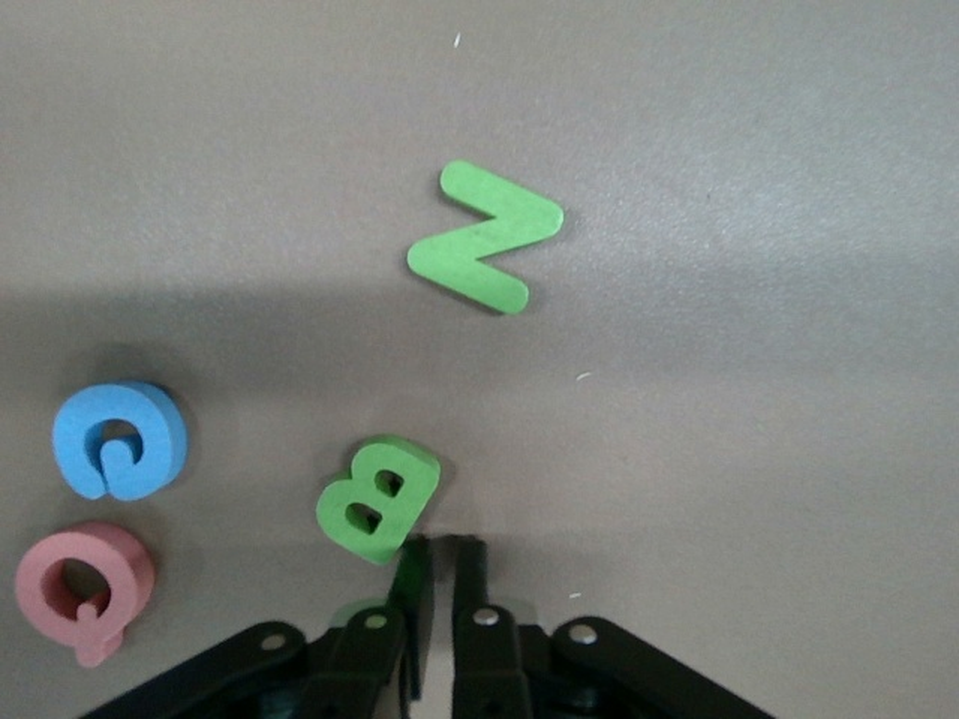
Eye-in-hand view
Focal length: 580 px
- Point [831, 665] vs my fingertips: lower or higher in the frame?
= lower
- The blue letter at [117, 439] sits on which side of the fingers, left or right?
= left
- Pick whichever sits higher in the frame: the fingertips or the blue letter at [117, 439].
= the blue letter at [117, 439]
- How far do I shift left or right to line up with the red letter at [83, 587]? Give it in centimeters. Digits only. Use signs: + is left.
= 10.2
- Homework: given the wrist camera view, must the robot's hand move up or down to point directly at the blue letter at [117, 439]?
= up
